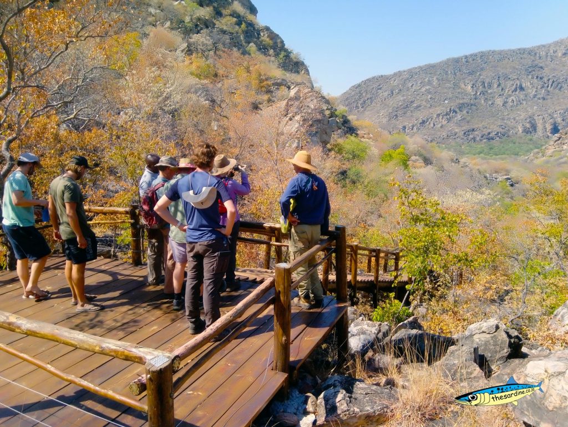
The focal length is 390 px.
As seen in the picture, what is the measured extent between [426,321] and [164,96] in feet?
70.9

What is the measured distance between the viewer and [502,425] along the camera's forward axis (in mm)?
3254

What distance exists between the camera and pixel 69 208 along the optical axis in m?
3.81

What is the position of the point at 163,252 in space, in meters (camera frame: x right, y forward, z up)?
(-1.49, 4.83, -0.48)

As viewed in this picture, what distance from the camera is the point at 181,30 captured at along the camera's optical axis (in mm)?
41750

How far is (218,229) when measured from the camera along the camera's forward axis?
345cm

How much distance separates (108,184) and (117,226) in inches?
86.8

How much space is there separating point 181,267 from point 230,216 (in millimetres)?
1036

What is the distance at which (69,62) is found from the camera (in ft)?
67.0

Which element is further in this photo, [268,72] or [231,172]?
[268,72]

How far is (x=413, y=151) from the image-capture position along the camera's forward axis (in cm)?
5078

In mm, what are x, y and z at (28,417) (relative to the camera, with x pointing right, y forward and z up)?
(-1740, 2650, -1385)

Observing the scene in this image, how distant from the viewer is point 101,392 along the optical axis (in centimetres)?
226

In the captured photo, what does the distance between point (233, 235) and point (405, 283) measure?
795cm

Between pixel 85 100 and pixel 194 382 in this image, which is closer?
pixel 194 382

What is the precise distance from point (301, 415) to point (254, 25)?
58.9 meters

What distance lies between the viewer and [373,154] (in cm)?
3991

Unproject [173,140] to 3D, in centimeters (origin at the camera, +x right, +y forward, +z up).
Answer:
(-669, 2370, 443)

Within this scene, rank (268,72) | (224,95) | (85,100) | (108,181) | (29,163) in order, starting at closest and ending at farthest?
(29,163) → (108,181) → (85,100) → (224,95) → (268,72)

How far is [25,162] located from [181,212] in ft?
5.54

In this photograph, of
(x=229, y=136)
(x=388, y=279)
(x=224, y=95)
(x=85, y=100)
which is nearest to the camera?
(x=388, y=279)

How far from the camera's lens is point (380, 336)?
5.45 meters

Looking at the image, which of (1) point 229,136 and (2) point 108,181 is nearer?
(2) point 108,181
